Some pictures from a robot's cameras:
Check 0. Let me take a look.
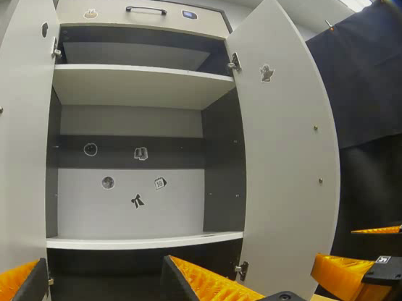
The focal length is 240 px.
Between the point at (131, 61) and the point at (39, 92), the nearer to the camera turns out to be the point at (39, 92).
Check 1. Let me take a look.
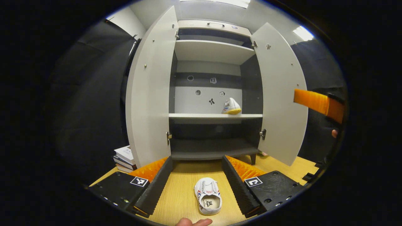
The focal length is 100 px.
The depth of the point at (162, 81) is 12.5 inches.
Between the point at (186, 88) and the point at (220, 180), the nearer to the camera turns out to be the point at (220, 180).
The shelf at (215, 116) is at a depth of 16.0 inches.
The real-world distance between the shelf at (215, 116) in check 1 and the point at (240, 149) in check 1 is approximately 9.9 inches.
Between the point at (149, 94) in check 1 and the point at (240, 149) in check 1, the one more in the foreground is the point at (149, 94) in check 1.
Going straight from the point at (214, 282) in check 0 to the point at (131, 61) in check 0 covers 31.0 inches.
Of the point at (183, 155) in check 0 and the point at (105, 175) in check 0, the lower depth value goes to the point at (105, 175) in check 0.
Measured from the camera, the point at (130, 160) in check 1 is 14.3 inches away.
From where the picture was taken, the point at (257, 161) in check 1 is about 18.7 inches away.
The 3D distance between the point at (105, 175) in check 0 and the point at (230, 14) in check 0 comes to 81.5 inches.
